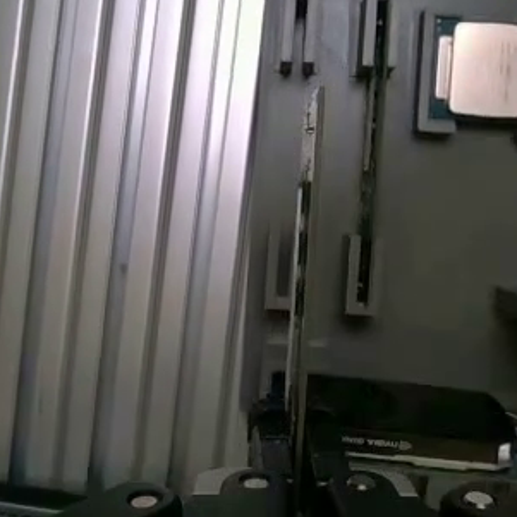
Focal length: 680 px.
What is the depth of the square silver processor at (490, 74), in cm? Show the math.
True span ≈ 4.2 cm
Edges: (488, 118), (494, 23)
Apparent span = √((494 - 488)² + (118 - 23)²) = 95 px
Depth = focal length × true span / apparent span = 680 × 4.2 / 95 = 30.1 cm
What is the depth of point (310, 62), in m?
0.298
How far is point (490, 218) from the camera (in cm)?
31.3
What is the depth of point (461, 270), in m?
0.314
